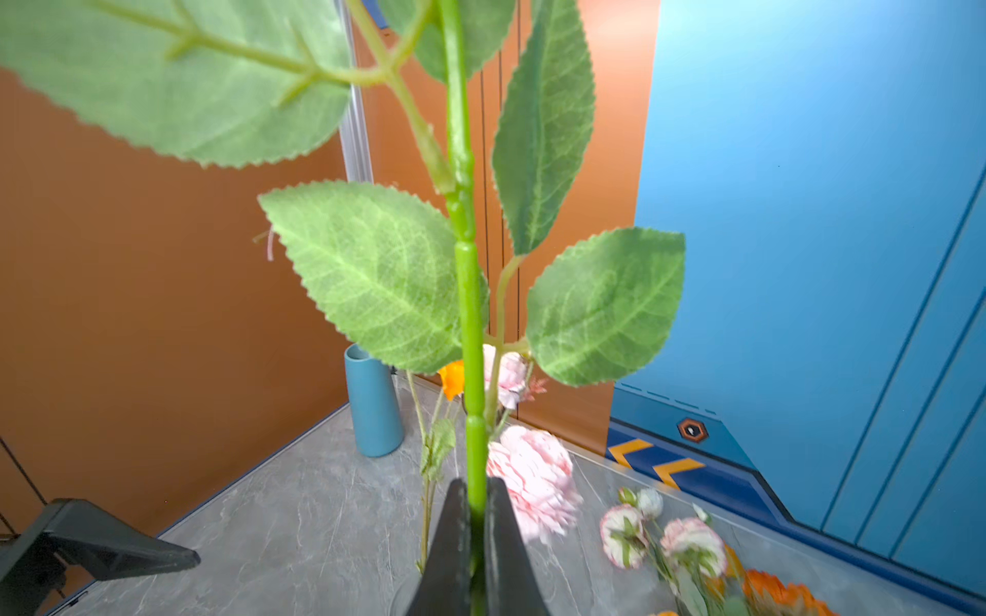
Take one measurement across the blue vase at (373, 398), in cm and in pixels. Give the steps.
Physical size ≈ 8.8 cm
Endpoints: (349, 403), (396, 395)
Size in the image = √((396 - 349)² + (403 - 395)²) = 48 px
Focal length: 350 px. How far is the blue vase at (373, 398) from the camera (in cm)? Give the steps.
Distance = focal length · physical size / size in the image = 350 · 8.8 / 48 = 64.2 cm
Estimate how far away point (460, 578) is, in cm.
6.2
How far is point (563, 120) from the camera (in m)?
0.078
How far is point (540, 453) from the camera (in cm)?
25.8
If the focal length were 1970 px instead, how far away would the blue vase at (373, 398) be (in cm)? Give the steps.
Distance = focal length · physical size / size in the image = 1970 · 8.8 / 48 = 361.2 cm
